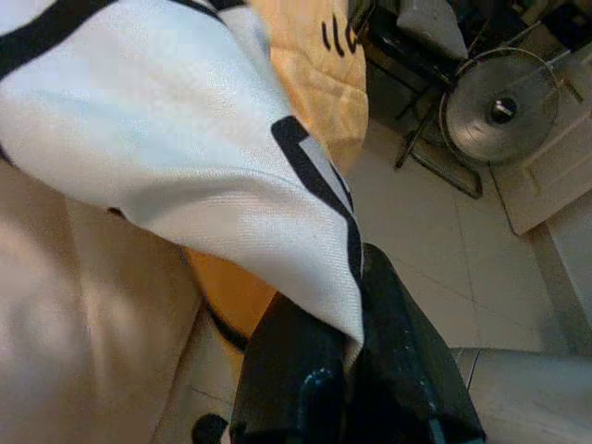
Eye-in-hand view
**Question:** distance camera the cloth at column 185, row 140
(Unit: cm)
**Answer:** About 6.7 centimeters

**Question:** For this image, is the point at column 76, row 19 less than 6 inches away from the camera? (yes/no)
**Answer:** Yes

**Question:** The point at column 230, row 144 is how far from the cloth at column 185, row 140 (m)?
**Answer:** About 0.008 meters

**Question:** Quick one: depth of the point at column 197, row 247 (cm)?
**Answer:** About 6.7 centimeters

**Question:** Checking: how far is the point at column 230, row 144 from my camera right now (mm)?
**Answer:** About 66 millimeters

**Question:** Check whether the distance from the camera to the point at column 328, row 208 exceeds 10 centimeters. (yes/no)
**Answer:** No

